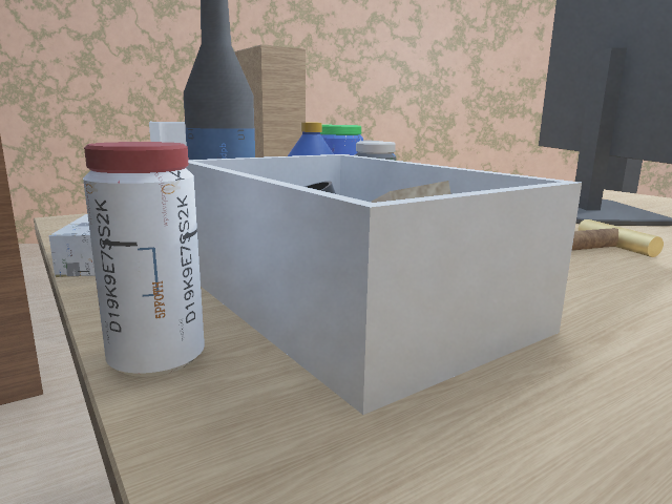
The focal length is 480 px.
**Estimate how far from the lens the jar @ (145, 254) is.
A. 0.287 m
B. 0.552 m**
A. 0.287 m

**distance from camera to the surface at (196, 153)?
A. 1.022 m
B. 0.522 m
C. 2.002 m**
B. 0.522 m

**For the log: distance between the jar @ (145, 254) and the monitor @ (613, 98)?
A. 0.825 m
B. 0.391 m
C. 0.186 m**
A. 0.825 m

